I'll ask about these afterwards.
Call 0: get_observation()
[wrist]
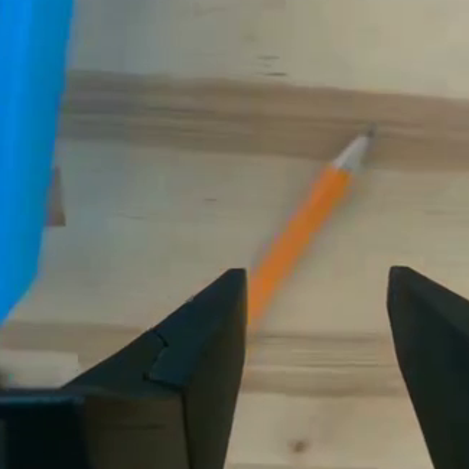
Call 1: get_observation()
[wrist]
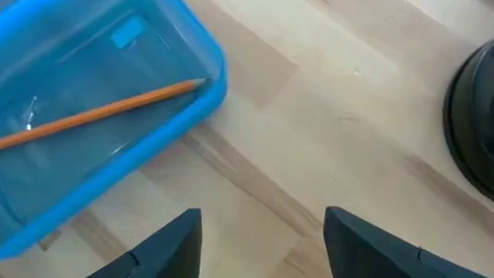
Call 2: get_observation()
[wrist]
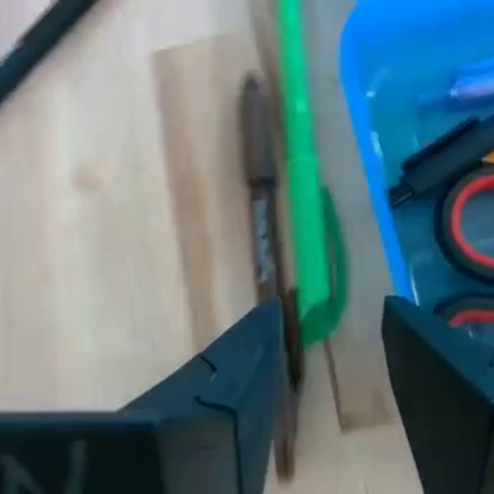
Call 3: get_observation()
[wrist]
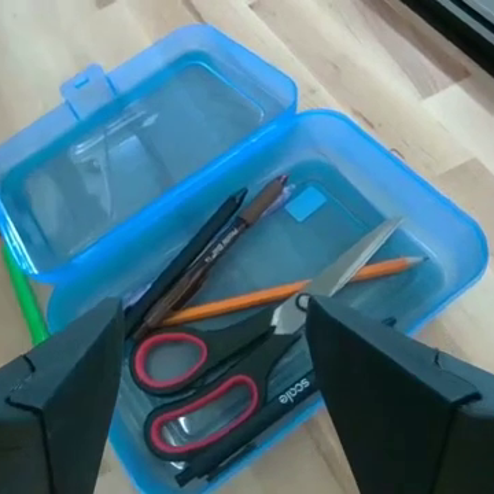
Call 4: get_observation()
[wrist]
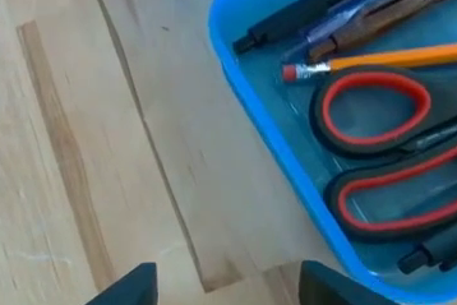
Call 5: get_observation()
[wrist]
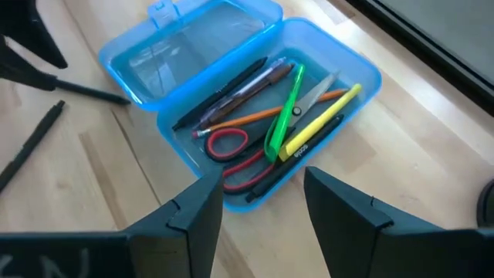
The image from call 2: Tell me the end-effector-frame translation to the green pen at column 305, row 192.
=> I'd say 9 mm to the left, 19 mm up and 54 mm forward.
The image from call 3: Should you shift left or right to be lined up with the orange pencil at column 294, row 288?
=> Right, as far as I can tell.
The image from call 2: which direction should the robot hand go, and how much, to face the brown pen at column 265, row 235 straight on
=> Slide 23 mm to the left and 5 mm up.
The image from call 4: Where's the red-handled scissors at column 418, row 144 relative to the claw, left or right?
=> Should be right.
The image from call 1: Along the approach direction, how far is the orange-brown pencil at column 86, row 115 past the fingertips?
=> About 149 mm along the axis.
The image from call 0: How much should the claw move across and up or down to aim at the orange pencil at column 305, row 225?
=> I'd say 5 mm to the left and 6 mm up.
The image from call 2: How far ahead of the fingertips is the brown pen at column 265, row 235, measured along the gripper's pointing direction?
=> About 52 mm along the axis.
